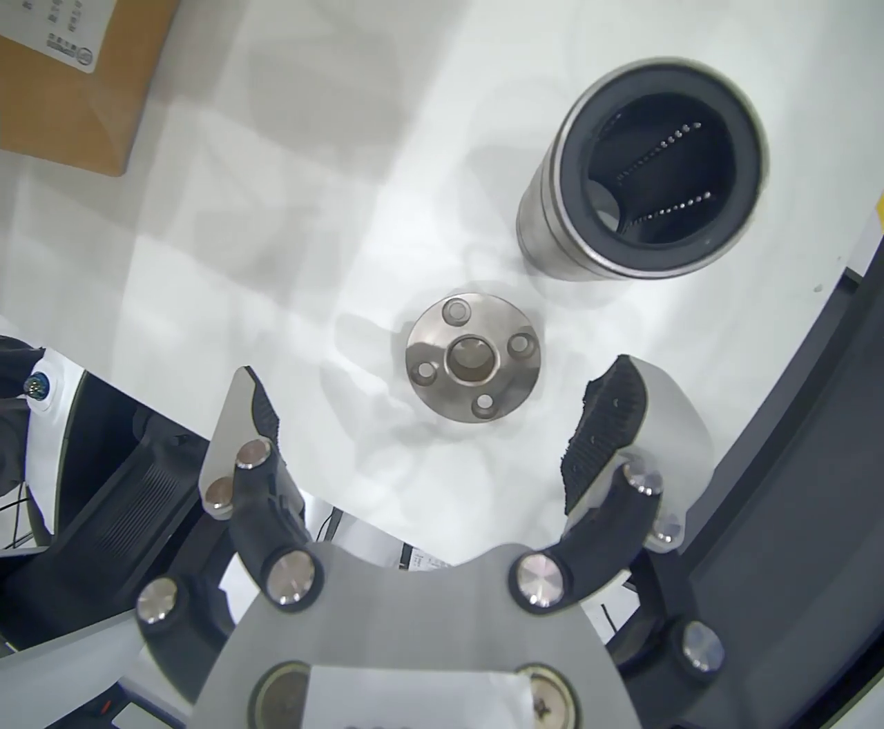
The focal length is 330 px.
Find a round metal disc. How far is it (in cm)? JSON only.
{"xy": [472, 360], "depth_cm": 15.4}
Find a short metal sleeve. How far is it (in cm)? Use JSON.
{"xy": [641, 173], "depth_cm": 11.1}
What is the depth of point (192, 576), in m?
0.07
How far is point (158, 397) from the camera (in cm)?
19.4
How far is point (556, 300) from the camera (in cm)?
15.2
